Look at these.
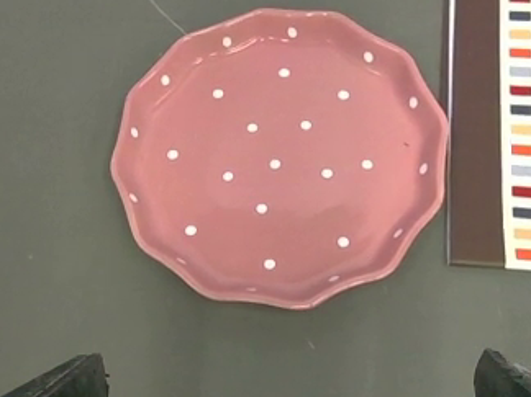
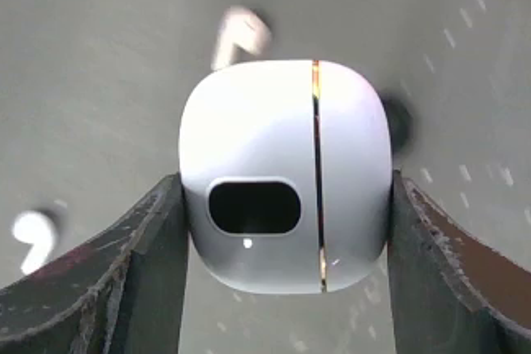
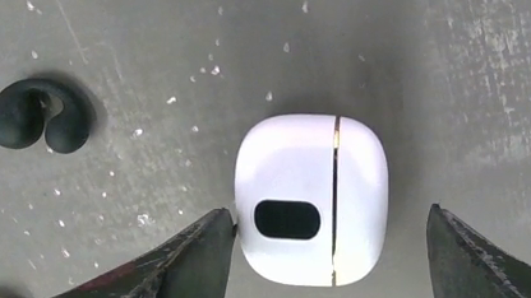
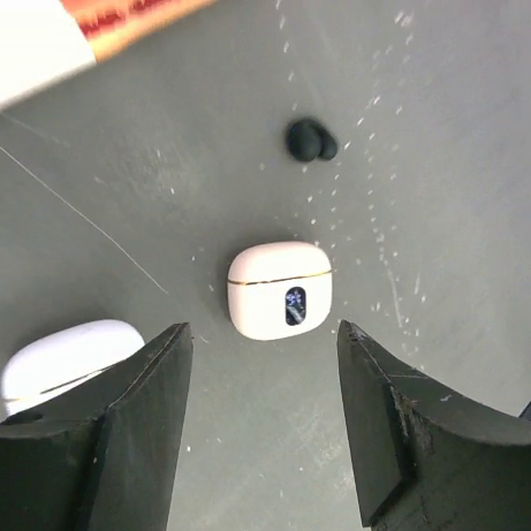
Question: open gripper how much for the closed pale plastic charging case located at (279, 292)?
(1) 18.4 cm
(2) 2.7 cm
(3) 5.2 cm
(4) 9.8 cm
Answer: 3

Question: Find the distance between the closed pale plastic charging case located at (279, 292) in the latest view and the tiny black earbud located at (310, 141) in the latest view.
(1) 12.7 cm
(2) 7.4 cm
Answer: 2

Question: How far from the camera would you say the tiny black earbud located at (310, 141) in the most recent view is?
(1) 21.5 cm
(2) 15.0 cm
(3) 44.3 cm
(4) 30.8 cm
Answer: 1

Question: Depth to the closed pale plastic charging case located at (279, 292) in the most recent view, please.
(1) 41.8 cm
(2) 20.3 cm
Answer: 2

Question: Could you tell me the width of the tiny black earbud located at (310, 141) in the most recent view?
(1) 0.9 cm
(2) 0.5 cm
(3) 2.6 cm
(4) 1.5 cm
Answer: 3

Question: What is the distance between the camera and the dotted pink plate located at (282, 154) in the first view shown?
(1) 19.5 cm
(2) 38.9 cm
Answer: 2

